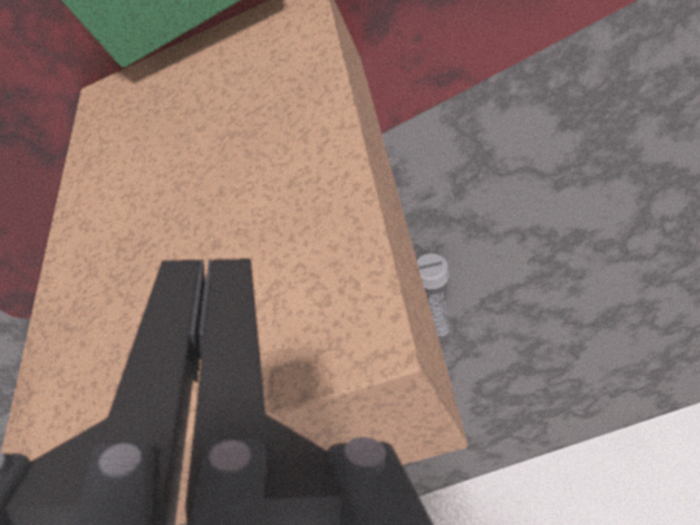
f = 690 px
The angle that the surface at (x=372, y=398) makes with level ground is 0°.
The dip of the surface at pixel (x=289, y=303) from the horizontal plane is 90°.
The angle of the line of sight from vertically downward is 50°.
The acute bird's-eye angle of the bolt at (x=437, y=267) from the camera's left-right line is 79°.
